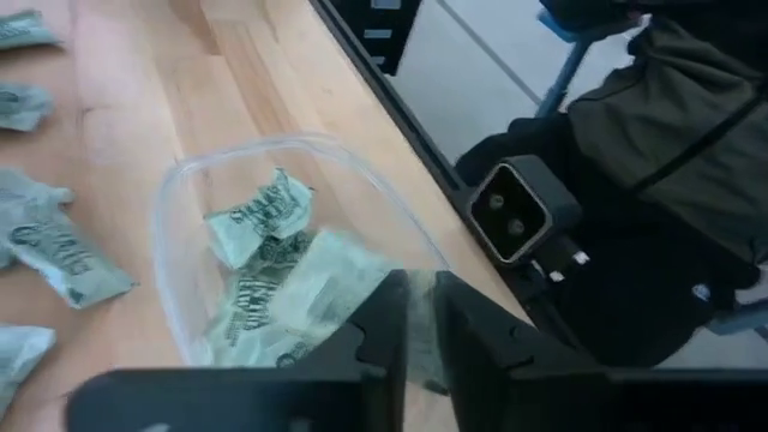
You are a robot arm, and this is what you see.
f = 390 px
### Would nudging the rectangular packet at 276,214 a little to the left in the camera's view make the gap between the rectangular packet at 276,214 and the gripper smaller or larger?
larger

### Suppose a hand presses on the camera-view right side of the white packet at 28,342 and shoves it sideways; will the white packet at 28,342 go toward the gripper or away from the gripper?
away from the gripper

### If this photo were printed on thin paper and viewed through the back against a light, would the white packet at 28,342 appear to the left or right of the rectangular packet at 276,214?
right

